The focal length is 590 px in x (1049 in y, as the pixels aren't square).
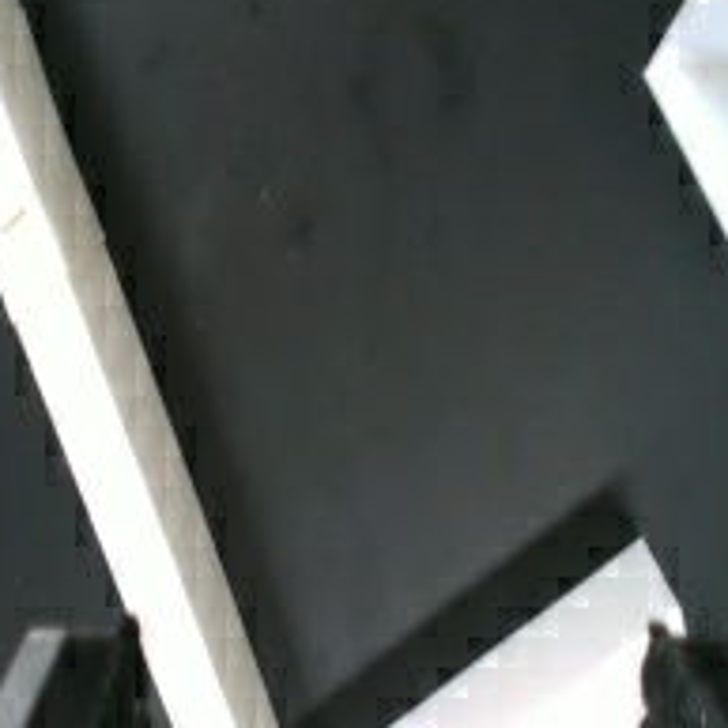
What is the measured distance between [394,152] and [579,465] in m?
0.099

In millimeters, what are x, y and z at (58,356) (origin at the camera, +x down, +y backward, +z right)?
(-1, -192, -99)

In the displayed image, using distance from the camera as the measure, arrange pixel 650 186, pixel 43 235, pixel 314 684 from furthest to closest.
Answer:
pixel 314 684 → pixel 650 186 → pixel 43 235

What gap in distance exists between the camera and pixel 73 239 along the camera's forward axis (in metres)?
0.199

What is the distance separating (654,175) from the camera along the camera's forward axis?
8.38 inches

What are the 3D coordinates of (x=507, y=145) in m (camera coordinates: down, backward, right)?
(-0.043, -0.210, 0.050)

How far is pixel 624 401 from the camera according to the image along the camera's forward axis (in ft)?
0.745

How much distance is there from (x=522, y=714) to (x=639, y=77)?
0.133 metres

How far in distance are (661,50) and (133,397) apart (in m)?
0.193

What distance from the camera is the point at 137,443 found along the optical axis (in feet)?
0.666

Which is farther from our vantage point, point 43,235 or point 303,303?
point 303,303

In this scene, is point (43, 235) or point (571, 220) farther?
point (571, 220)

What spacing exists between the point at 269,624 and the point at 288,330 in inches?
2.78

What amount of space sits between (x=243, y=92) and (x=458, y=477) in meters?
0.113

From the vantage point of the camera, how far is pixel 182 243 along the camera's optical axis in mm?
214

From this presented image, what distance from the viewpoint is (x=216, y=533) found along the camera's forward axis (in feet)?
0.769

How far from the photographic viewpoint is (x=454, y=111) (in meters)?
0.208

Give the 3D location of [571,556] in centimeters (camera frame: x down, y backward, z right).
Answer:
(4.3, -23.8, 8.2)

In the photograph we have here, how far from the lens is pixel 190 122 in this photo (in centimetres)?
20.7

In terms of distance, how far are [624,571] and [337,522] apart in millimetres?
111

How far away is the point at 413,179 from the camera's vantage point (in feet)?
0.694

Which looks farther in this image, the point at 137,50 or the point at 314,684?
the point at 314,684

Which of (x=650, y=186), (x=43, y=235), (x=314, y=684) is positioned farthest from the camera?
(x=314, y=684)
